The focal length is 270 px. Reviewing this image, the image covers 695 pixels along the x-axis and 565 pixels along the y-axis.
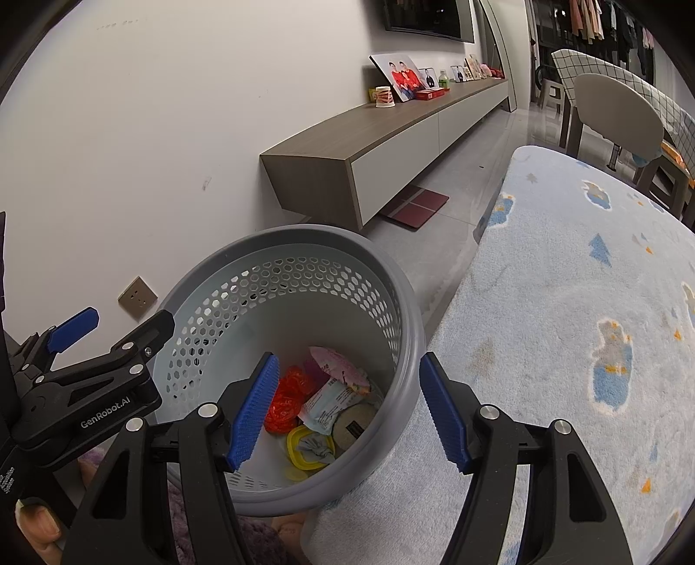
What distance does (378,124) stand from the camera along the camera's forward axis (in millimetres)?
663

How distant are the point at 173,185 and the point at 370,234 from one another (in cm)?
66.7

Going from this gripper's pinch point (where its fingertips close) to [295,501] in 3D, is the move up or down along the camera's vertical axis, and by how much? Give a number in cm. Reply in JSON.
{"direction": "down", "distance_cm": 7.6}

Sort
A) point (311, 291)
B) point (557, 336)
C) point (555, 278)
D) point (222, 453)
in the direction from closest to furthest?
point (222, 453) < point (557, 336) < point (555, 278) < point (311, 291)

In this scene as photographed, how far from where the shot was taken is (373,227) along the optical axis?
3.168 ft

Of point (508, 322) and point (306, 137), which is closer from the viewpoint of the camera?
point (508, 322)

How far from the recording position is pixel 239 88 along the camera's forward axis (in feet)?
1.672

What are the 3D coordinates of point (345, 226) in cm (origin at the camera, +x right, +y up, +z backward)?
(-1.1, 18.7, -69.5)

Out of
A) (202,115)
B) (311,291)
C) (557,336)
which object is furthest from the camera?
(202,115)

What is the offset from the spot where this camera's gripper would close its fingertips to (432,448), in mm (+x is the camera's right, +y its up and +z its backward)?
(50, -55, -9)

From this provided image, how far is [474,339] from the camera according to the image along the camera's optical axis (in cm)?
17.7

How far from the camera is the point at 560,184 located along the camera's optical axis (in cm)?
28.0

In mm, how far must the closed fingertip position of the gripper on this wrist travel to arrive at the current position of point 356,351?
237

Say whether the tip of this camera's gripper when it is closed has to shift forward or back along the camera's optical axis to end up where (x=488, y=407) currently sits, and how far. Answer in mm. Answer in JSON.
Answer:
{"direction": "back", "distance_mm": 57}

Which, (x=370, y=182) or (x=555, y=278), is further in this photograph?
(x=370, y=182)

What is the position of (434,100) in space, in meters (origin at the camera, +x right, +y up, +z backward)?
(0.348, 0.805, -0.834)

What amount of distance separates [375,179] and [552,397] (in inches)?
24.58

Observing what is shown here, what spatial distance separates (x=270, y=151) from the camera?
66.3 cm

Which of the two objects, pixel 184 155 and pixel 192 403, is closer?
pixel 192 403

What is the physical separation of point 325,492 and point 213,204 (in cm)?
71.7

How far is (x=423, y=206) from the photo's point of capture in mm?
980

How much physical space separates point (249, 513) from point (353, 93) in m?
1.152

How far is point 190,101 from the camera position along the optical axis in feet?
1.417

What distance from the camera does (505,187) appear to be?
11.29 inches

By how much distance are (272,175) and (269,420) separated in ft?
2.154

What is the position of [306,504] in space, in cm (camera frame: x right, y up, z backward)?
(-2.4, -11.6, -11.5)

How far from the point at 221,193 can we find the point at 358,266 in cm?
58.4
